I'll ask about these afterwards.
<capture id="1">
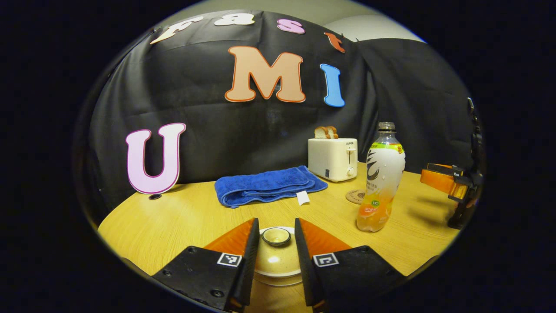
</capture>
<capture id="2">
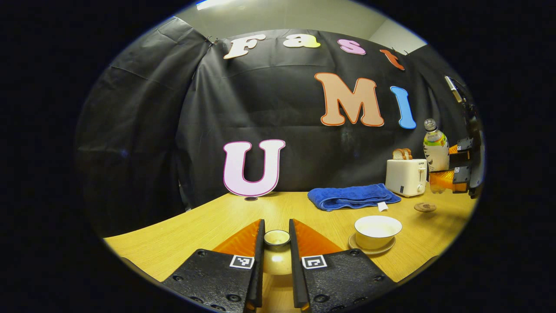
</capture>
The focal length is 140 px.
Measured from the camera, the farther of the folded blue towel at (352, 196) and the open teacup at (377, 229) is the folded blue towel.
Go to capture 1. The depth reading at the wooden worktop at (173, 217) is 10.6 inches.
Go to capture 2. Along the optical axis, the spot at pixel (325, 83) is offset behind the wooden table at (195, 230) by 16.8 inches.
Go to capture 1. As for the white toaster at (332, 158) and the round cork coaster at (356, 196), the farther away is the white toaster.
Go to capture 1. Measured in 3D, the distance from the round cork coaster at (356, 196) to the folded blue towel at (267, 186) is 12.0 inches.
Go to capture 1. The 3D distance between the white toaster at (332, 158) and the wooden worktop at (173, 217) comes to 24.2 inches.
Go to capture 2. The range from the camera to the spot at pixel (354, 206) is 17.8 inches.
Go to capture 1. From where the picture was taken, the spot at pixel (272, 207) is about 15.0 inches away.
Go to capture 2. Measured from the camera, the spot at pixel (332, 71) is 26.5 inches away.
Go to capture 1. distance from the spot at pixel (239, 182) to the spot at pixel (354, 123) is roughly 35.3 inches
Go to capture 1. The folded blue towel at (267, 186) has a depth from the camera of 18.3 inches.
